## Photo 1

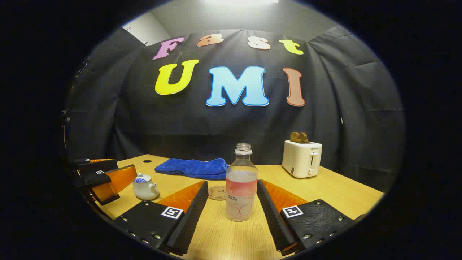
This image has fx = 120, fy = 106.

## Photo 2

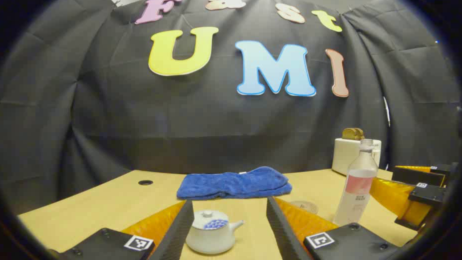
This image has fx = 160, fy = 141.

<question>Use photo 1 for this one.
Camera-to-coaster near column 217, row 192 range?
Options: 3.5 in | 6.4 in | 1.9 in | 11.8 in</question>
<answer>11.8 in</answer>
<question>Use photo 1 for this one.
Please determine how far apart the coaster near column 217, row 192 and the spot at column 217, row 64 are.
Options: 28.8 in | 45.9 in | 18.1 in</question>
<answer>28.8 in</answer>
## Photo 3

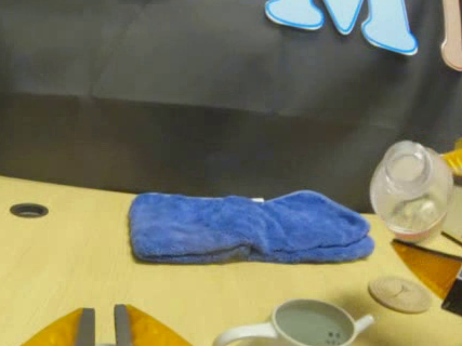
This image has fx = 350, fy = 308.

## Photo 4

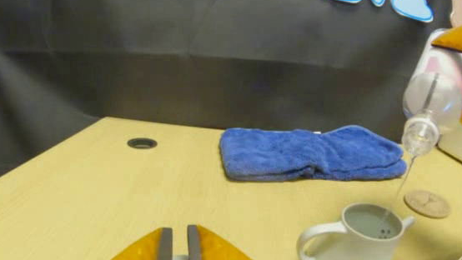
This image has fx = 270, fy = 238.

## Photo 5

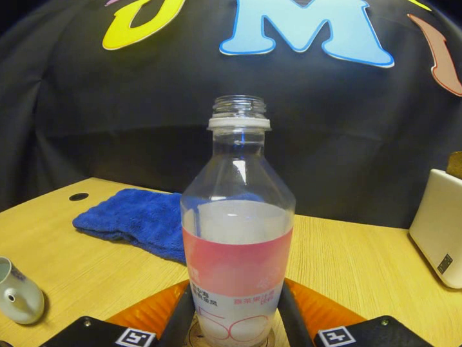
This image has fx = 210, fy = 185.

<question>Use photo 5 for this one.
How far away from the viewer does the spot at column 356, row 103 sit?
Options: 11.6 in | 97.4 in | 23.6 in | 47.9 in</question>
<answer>11.6 in</answer>
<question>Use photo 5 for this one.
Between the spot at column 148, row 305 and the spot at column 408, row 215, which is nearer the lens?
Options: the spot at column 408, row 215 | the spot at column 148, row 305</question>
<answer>the spot at column 148, row 305</answer>
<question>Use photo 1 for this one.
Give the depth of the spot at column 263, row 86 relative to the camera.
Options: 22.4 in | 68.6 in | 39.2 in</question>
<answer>22.4 in</answer>
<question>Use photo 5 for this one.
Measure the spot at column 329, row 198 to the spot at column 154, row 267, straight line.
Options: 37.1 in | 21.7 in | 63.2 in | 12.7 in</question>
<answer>12.7 in</answer>
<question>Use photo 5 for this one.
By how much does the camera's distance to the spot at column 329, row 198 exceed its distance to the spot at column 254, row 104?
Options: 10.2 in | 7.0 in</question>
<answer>10.2 in</answer>
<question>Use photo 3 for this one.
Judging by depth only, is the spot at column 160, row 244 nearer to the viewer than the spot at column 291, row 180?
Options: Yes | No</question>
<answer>Yes</answer>
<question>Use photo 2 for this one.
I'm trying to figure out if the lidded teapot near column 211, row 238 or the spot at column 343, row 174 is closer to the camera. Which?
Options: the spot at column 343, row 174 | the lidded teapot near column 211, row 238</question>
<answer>the lidded teapot near column 211, row 238</answer>
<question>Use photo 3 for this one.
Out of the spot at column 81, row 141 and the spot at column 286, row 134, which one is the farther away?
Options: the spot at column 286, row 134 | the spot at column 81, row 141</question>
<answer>the spot at column 286, row 134</answer>
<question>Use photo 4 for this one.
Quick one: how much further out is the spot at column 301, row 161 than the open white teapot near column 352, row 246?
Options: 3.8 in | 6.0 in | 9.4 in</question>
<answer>9.4 in</answer>
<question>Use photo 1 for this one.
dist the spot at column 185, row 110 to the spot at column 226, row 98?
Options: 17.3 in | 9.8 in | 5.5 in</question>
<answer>9.8 in</answer>
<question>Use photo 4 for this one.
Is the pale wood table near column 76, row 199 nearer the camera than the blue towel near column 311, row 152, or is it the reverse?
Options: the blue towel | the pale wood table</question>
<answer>the pale wood table</answer>
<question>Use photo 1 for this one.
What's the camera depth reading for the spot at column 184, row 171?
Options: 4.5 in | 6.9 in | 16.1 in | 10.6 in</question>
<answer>16.1 in</answer>
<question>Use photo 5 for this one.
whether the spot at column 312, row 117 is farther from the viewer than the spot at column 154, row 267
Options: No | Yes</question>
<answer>Yes</answer>
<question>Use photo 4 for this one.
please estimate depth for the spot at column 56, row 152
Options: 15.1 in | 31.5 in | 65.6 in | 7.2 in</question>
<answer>15.1 in</answer>
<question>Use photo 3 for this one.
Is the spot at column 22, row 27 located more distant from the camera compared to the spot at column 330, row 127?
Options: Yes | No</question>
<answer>No</answer>
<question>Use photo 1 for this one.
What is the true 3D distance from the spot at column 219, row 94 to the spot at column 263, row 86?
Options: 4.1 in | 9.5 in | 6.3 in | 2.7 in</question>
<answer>9.5 in</answer>
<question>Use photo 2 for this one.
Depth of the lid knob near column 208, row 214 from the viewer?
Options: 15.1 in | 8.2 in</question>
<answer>8.2 in</answer>
